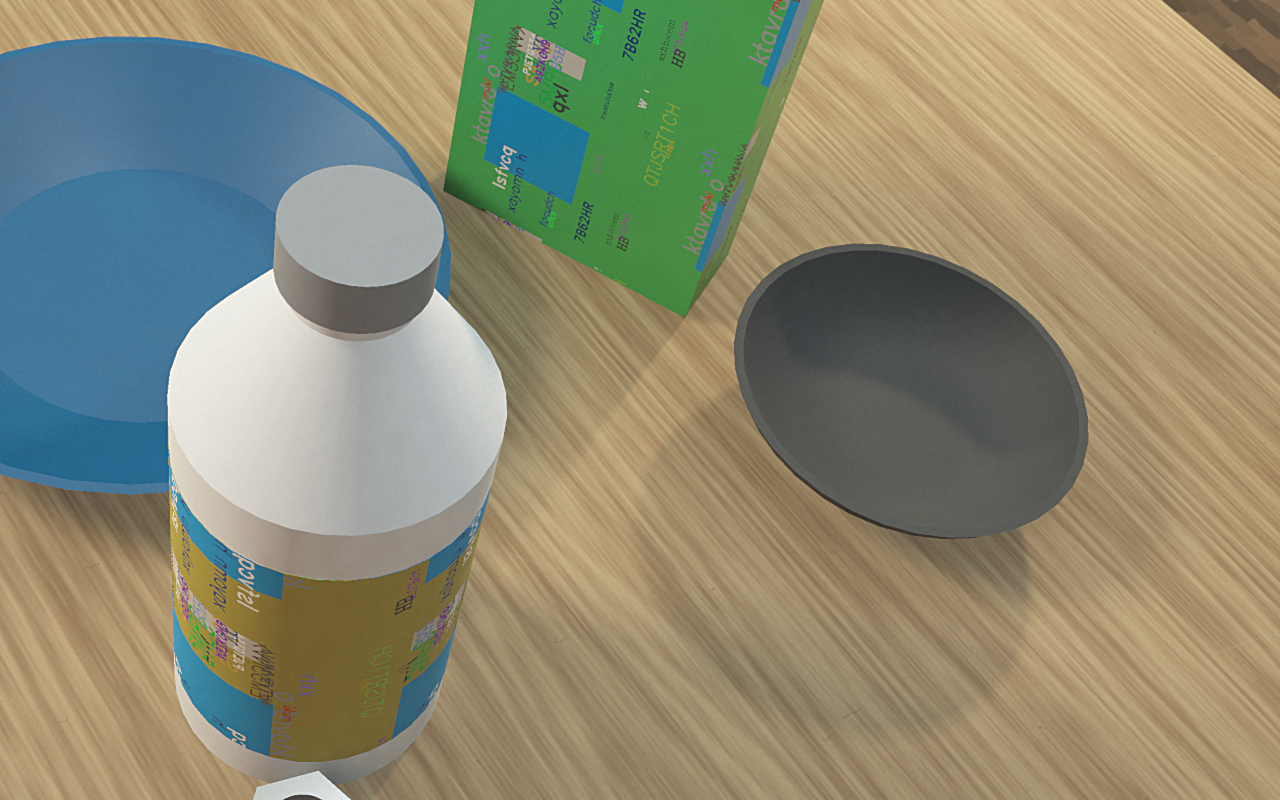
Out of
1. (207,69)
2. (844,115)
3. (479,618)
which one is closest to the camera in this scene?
(479,618)

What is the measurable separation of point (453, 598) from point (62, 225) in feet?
0.675

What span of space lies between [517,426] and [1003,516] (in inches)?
5.80

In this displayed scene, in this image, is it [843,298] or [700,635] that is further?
[843,298]

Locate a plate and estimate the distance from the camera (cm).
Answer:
(141, 232), 48.7 cm

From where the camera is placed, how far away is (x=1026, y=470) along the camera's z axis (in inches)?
19.49

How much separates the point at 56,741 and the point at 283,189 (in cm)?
19.2

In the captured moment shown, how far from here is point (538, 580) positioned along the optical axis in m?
0.447

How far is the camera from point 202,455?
1.009ft

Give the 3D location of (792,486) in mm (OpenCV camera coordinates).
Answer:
(46, 26, 486)

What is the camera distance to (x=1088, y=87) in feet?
2.110

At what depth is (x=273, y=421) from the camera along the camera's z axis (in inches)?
11.80

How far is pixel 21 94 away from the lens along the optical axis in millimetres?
491

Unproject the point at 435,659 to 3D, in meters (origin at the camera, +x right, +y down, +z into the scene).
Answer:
(-0.048, 0.061, 0.377)

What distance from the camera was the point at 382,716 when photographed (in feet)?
1.237

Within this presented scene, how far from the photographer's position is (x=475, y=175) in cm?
51.8

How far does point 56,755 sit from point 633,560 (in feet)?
0.530

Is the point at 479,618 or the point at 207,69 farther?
the point at 207,69
